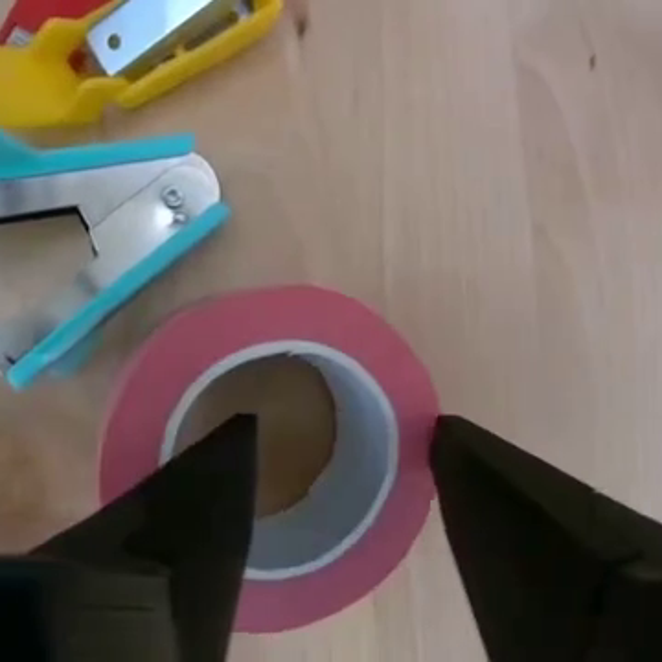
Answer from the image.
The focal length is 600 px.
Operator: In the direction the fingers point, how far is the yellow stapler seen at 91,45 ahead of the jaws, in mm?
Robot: 32 mm
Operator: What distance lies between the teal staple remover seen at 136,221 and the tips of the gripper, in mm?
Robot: 59 mm
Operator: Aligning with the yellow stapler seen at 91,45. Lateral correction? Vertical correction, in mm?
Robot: left by 49 mm, up by 70 mm
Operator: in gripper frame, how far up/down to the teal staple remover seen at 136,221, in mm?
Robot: up by 36 mm
